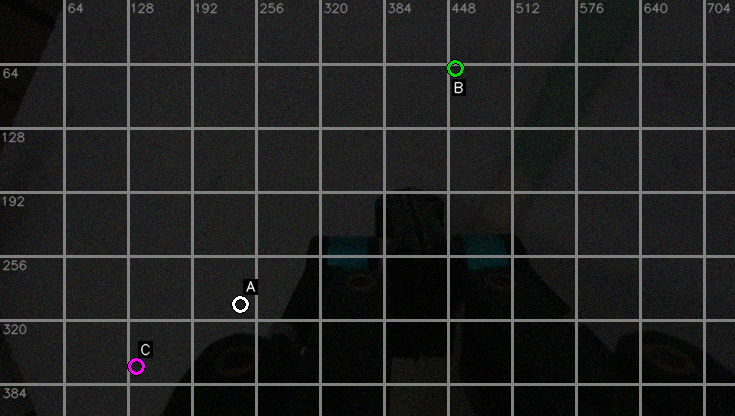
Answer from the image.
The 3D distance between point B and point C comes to 18.7 cm.
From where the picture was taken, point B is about 11.6 cm away.
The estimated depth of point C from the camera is 17.3 cm.
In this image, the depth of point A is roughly 14.4 cm.
